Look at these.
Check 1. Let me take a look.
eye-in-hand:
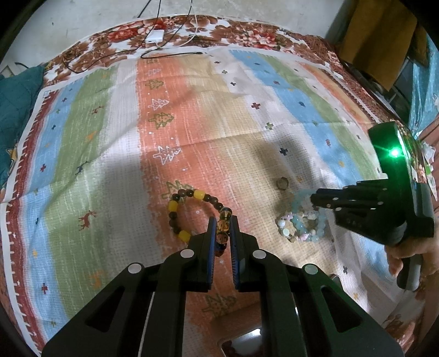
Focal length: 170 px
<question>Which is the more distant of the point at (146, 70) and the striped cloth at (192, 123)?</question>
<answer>point at (146, 70)</answer>
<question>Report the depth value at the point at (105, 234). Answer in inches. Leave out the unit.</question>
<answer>6.7</answer>
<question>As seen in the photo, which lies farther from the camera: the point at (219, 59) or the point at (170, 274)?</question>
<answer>point at (219, 59)</answer>
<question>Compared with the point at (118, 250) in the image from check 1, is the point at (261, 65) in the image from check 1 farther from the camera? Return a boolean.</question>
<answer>true</answer>
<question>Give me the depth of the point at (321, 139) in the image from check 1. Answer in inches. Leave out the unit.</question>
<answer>12.4</answer>
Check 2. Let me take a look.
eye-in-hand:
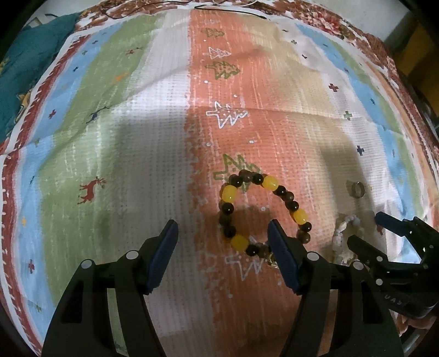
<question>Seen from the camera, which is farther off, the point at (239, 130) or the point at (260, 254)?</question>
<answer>point at (239, 130)</answer>
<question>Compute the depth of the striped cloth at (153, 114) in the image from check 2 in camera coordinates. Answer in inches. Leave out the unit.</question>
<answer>5.9</answer>
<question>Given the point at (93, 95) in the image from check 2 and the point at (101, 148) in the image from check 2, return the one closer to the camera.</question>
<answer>point at (101, 148) in the image from check 2</answer>
